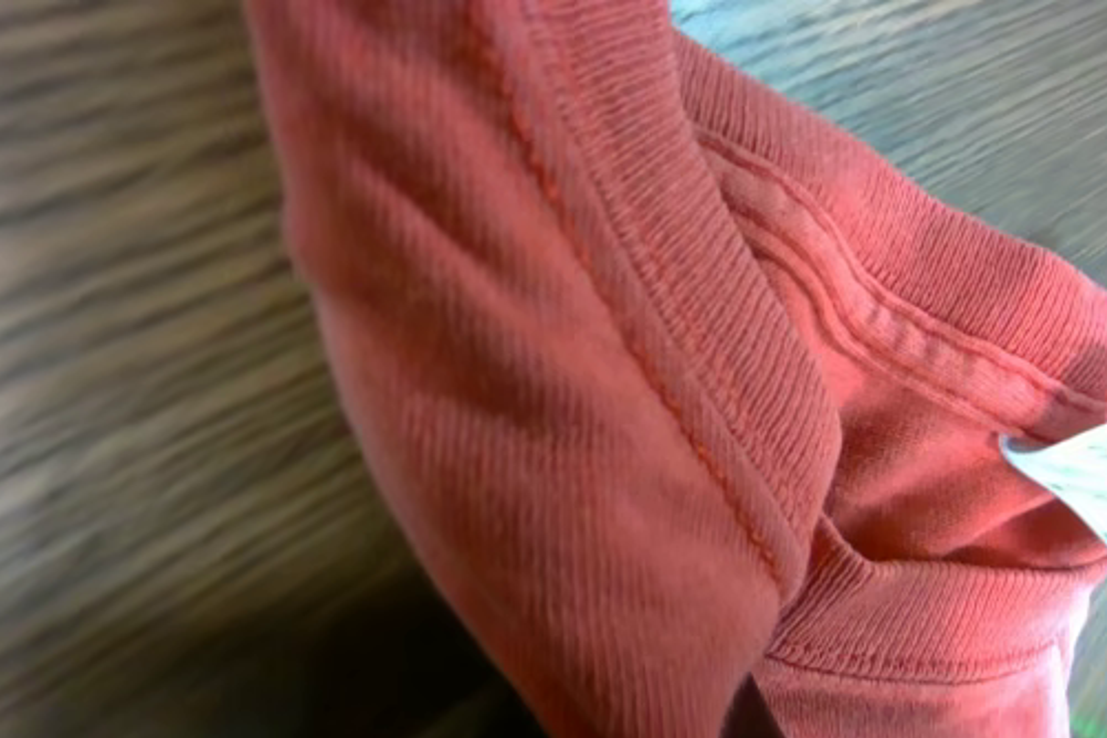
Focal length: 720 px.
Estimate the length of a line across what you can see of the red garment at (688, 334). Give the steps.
Actual span ≈ 8.1 cm
Edge pixels: (517, 689), (799, 108)
Span in the image = √((799 - 517)² + (689 - 108)²) = 646 px
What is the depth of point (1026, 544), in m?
0.134
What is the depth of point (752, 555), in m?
0.084
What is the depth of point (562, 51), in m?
0.072
